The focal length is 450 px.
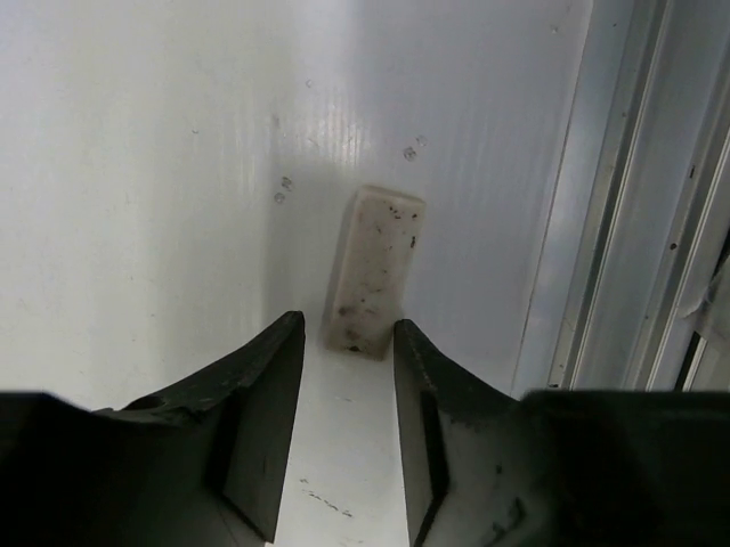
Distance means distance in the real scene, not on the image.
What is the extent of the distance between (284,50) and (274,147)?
0.027m

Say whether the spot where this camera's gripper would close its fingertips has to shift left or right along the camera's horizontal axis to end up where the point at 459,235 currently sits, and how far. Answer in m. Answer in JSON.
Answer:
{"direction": "right", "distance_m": 0.036}

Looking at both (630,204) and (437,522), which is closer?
(437,522)

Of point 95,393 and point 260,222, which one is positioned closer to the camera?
point 260,222

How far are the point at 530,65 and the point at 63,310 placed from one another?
172mm

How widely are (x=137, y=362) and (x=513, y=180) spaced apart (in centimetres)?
14.5

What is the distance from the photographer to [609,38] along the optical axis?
0.397 feet

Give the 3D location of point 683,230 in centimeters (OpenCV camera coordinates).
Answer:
(10.0, -1.5, 13.8)

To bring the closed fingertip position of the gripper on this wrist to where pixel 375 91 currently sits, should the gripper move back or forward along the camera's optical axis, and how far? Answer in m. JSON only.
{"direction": "back", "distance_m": 0.021}

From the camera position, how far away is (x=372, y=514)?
183 mm

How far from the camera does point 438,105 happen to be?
0.129m

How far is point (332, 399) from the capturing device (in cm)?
16.4

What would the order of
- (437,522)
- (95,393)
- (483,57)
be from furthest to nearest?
(95,393), (483,57), (437,522)

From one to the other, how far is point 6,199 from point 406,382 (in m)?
0.143

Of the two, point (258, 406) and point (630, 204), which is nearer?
point (258, 406)

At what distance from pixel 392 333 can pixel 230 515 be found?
83 millimetres

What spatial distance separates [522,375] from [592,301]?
35mm

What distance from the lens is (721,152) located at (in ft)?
0.426

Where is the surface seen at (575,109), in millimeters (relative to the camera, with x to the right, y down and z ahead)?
(60, -48, 128)

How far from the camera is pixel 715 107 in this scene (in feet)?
0.413

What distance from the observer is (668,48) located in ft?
0.398

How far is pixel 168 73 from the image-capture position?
5.09 inches

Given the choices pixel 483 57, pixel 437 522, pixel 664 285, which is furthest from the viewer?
pixel 664 285

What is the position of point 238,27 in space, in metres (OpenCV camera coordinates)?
(-0.035, -0.070, 0.124)

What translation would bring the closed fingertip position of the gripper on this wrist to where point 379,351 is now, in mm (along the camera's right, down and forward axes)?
(11, 9, 4)

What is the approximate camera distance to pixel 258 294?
0.497 feet

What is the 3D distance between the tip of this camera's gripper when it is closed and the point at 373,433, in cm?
4.7
